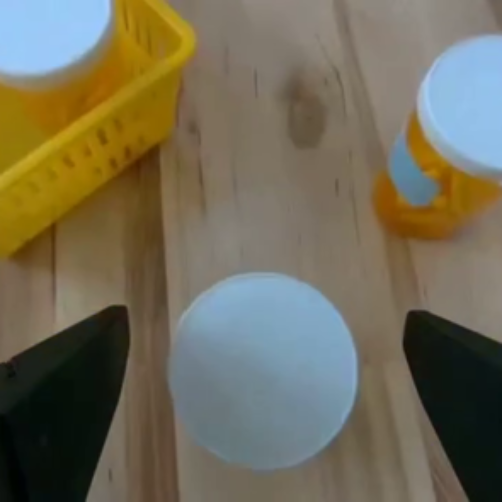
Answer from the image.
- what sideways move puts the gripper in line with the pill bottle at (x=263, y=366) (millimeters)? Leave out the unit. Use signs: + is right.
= -3
